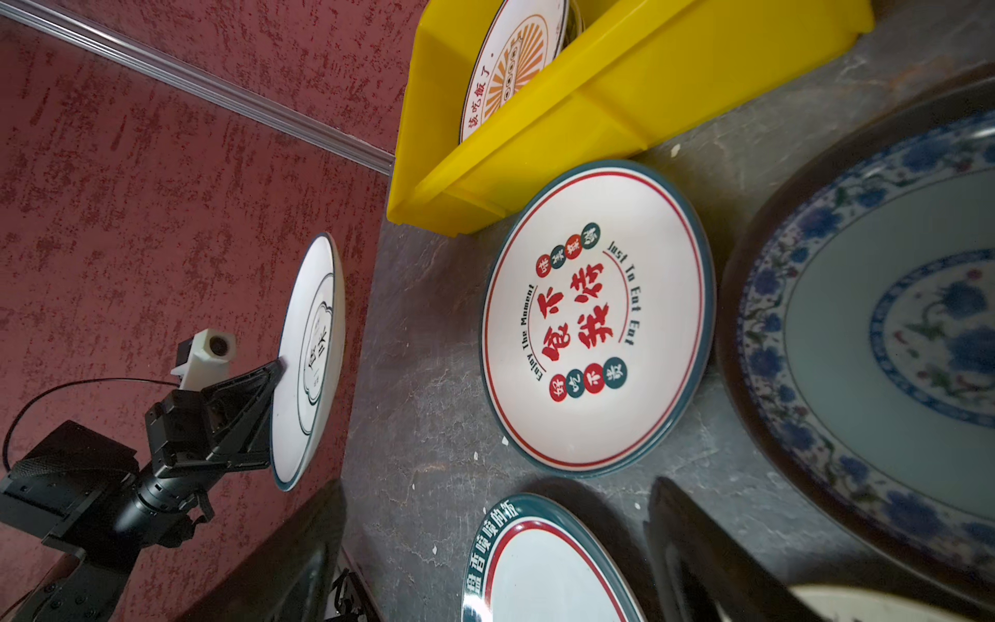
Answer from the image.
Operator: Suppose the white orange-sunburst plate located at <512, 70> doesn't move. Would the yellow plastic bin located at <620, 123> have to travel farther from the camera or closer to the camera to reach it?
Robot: farther
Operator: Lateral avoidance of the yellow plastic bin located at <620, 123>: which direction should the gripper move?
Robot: left
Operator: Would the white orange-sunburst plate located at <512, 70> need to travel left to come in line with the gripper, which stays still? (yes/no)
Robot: Yes
